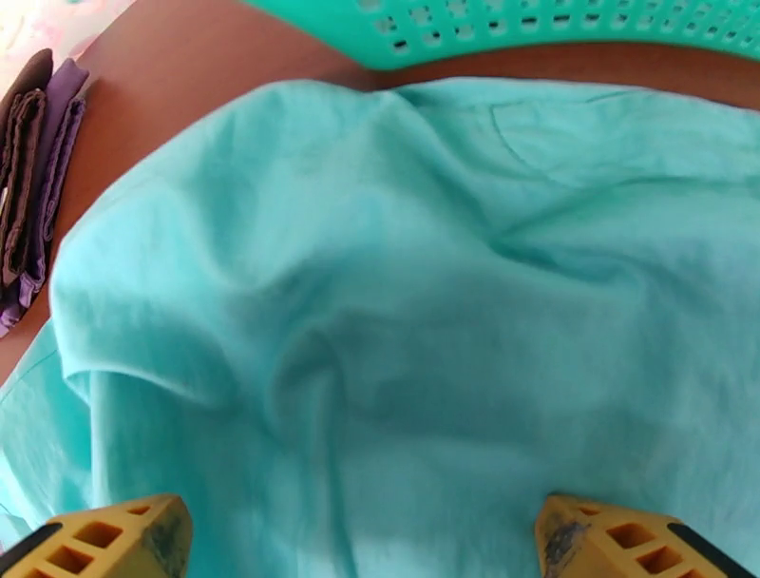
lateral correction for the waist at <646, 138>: Right
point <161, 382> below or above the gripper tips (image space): Above
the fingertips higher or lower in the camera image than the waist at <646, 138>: Lower
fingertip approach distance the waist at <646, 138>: 3.9 cm
